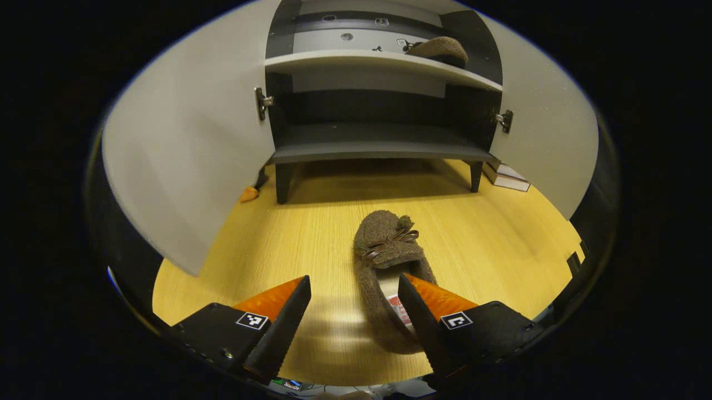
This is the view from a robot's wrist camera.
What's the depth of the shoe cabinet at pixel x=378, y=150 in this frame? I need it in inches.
approx. 11.8in
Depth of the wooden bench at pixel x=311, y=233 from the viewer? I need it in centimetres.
approx. 30.6cm
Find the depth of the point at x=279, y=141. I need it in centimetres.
approx. 34.7cm
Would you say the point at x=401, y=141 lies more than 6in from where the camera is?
yes
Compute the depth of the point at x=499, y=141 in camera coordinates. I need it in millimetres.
approx. 270mm
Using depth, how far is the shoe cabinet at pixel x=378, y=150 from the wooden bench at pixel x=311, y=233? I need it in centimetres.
approx. 20.6cm
